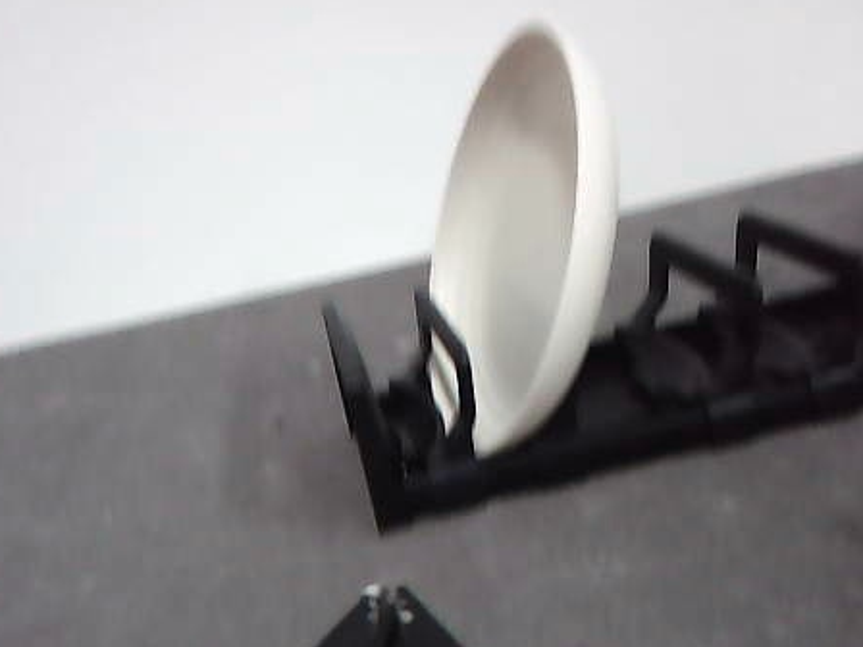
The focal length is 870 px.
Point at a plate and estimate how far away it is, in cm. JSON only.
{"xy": [530, 203], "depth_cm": 43.7}
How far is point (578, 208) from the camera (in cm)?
33.0
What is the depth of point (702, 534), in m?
0.36
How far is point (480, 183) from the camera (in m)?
0.47
